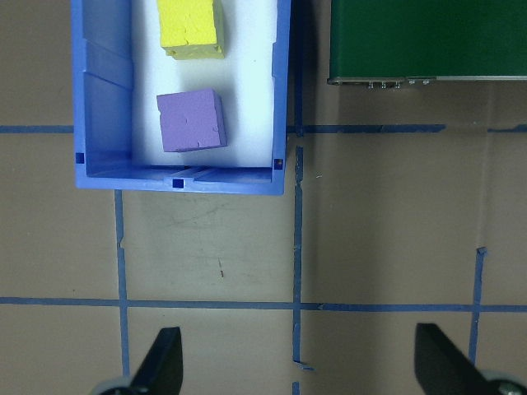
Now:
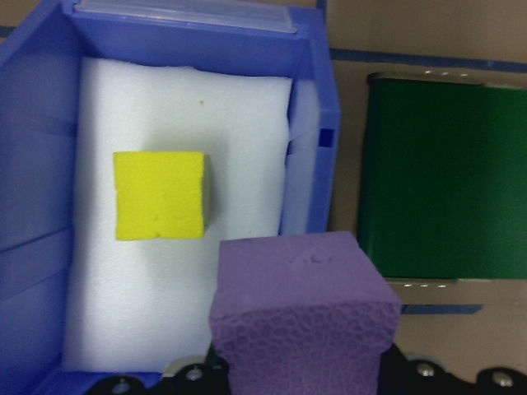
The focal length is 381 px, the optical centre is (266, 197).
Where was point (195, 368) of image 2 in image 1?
on the gripper
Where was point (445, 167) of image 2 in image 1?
out of view
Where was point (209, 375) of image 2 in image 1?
on the gripper
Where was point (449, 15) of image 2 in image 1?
out of view
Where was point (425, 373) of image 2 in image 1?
on the gripper
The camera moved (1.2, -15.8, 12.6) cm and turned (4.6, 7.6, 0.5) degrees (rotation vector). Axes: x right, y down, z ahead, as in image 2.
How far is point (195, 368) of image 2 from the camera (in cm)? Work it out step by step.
In image 1: it moves with the camera, so can't triangulate
Depth by eye: about 11.3 cm
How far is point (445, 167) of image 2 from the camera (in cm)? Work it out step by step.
In image 1: out of view, so can't triangulate
Depth by eye: about 29.2 cm
